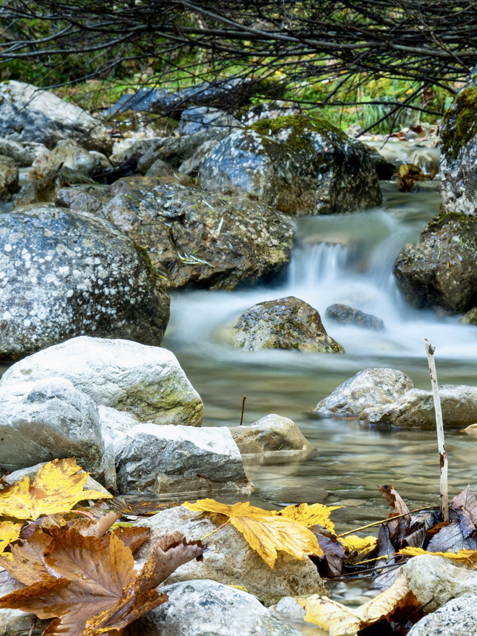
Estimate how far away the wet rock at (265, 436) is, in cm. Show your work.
Edge pixels: (242, 460), (306, 438)
True size ≈ 29.4 cm
Apparent size = √((306 - 242)² + (460 - 438)²) = 68 px
Focal length ≈ 950 px
Depth = focal length · true size / apparent size = 950 · 29.4 / 68 = 410.7 cm
